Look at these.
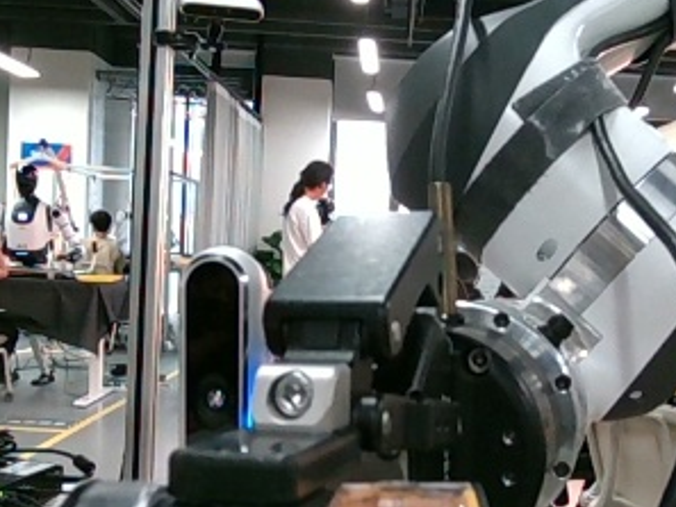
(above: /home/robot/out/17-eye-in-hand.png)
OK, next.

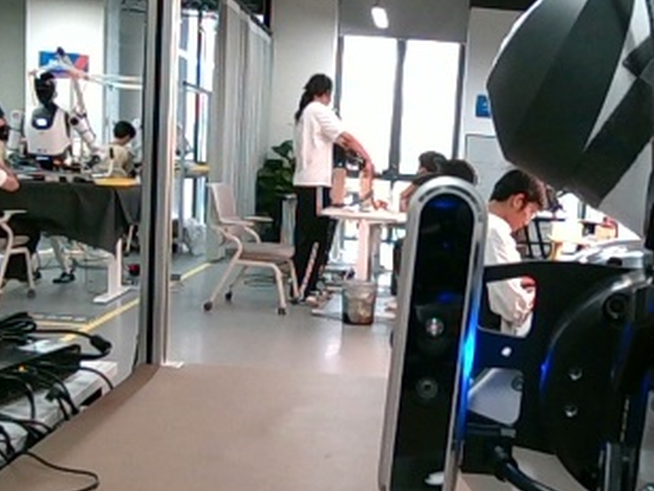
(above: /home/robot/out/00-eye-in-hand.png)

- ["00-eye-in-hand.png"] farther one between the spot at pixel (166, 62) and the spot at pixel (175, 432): The spot at pixel (166, 62)
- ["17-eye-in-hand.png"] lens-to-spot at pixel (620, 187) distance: 338 millimetres
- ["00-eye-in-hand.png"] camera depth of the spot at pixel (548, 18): 399 millimetres
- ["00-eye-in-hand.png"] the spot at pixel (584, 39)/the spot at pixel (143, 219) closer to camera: The spot at pixel (584, 39)
